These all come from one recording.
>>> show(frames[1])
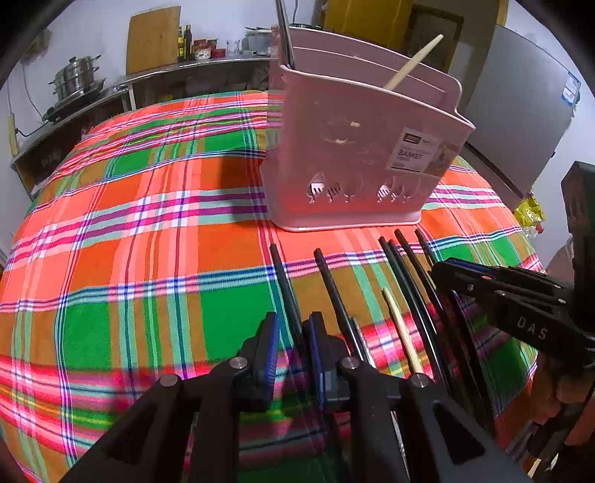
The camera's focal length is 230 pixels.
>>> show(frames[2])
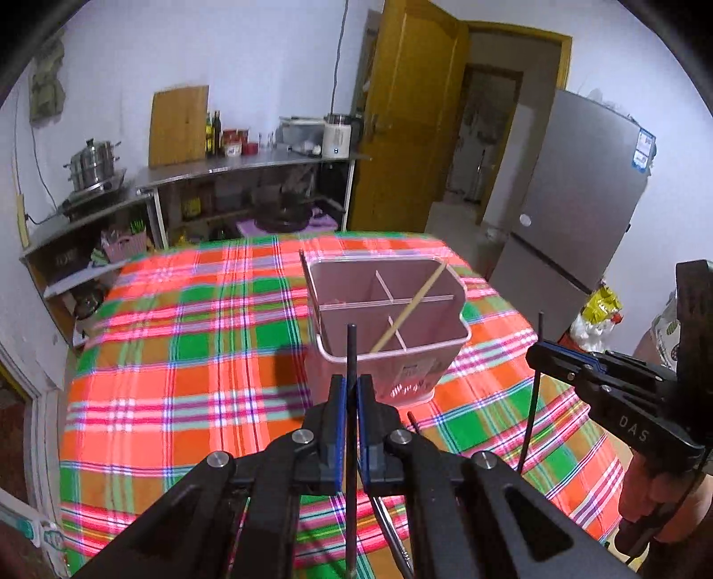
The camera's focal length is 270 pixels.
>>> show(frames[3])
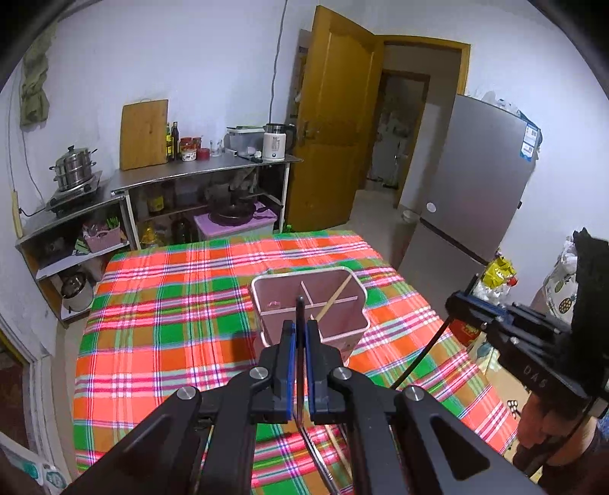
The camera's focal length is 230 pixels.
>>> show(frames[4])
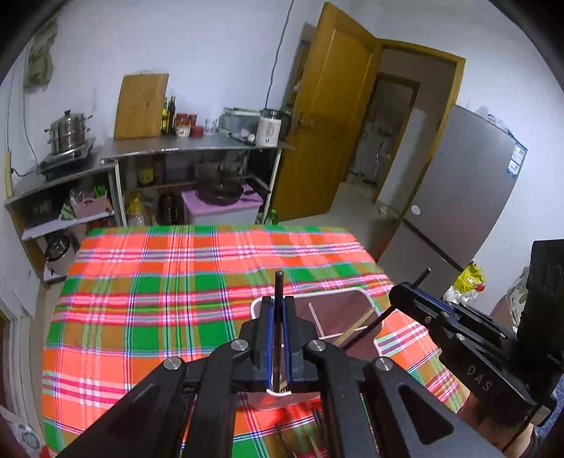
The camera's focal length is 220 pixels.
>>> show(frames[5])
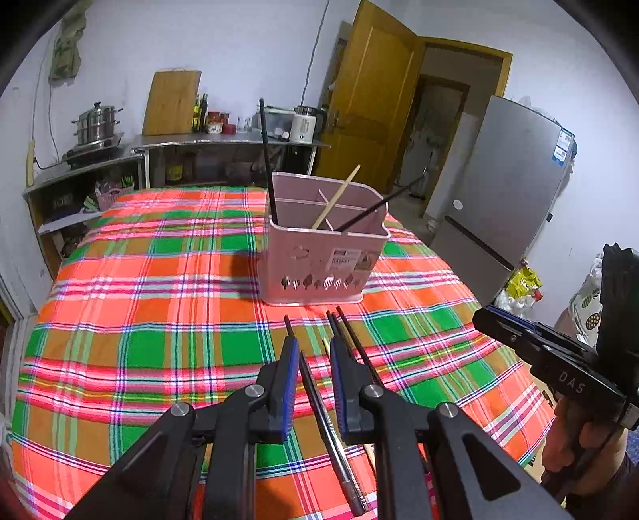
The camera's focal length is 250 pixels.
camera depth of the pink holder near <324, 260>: 28.5 centimeters
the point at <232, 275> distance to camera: 32.9 centimeters
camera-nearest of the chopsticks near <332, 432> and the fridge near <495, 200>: the chopsticks
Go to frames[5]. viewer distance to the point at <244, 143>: 111.9 centimeters
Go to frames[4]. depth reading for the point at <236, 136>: 130.6 centimeters
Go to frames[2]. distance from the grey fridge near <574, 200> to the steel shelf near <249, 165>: 139.9 centimeters
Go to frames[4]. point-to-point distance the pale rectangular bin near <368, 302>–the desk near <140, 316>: 33.8 centimeters
